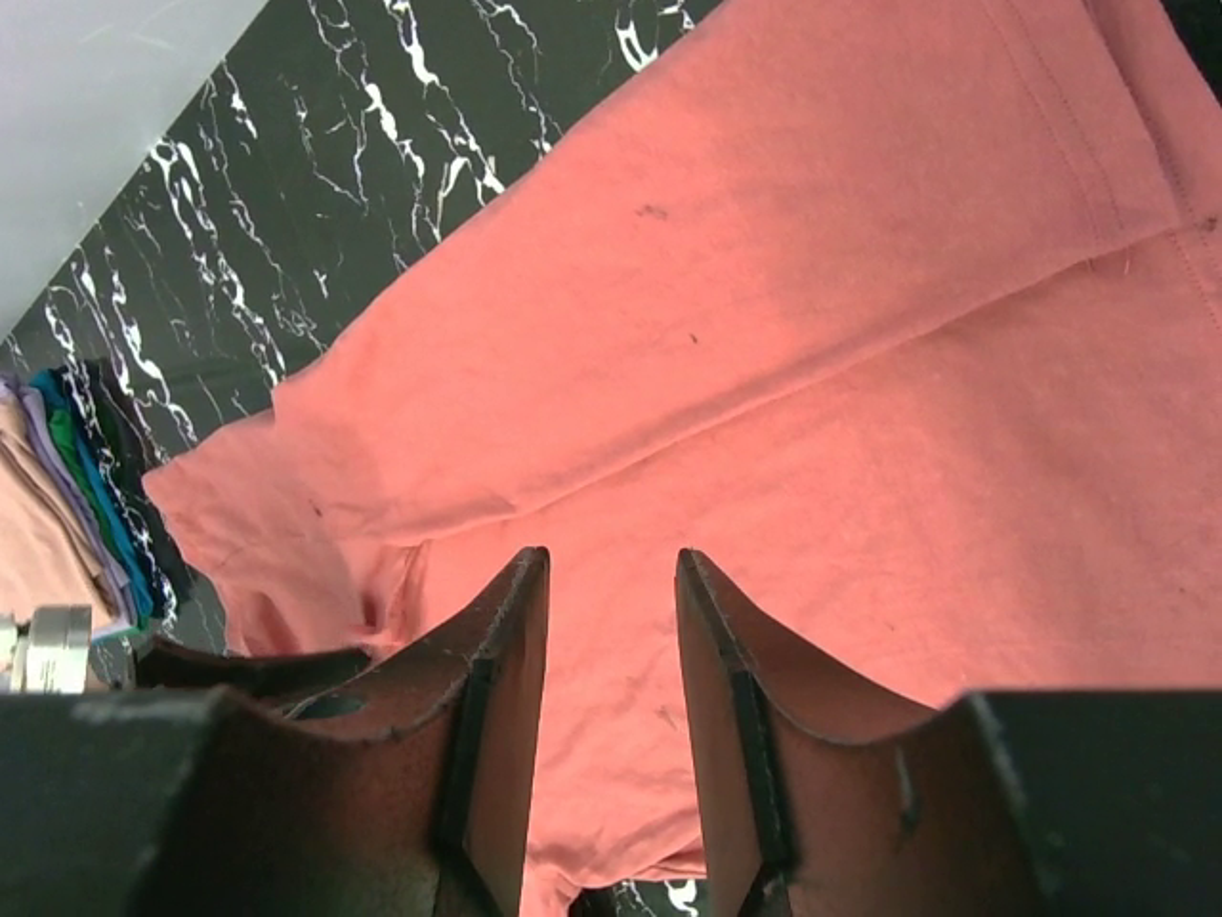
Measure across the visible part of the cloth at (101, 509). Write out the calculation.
Actual size ≈ 22.2 cm
Edge pixels: (38, 372), (149, 614)
Size in the image = √((149 - 38)² + (614 - 372)²) = 266 px
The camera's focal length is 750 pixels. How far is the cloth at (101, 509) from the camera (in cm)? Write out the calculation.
Distance = focal length × actual size / size in the image = 750 × 22.2 / 266 = 62.6 cm
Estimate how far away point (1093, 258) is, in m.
0.23
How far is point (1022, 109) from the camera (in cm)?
22.4
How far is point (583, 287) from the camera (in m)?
0.32
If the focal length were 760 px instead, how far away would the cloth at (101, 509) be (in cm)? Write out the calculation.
Distance = focal length × actual size / size in the image = 760 × 22.2 / 266 = 63.4 cm
